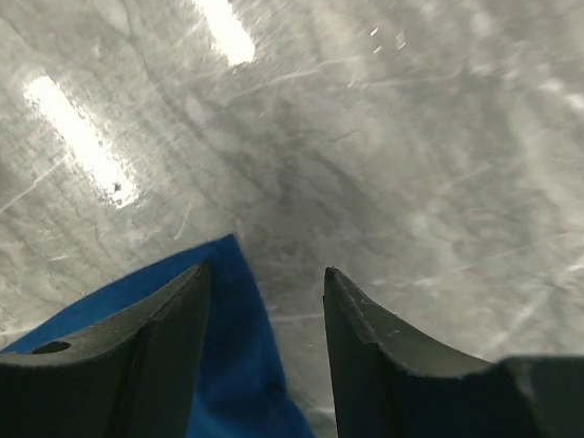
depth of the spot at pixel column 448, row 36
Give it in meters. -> 0.143
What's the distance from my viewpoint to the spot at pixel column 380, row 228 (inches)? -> 6.3
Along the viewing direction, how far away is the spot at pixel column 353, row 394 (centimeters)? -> 8.7
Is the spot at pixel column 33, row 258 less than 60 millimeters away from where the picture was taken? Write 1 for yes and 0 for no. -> 0
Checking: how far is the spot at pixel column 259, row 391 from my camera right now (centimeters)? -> 17.3
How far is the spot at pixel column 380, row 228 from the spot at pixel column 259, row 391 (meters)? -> 0.085
